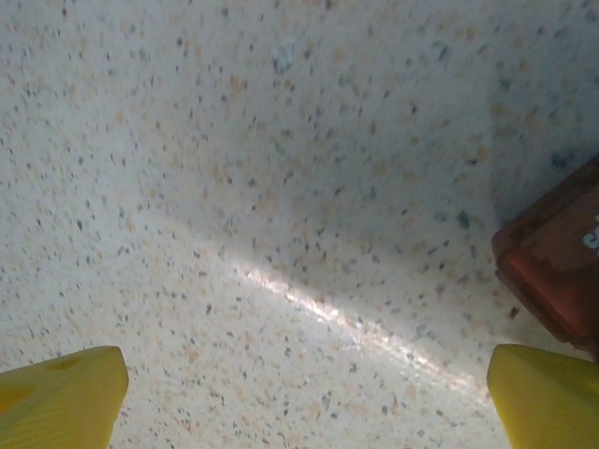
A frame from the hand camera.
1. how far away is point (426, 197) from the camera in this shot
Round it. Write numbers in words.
Four inches
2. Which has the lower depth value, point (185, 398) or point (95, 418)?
Point (95, 418)
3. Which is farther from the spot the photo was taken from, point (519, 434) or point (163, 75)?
Point (163, 75)
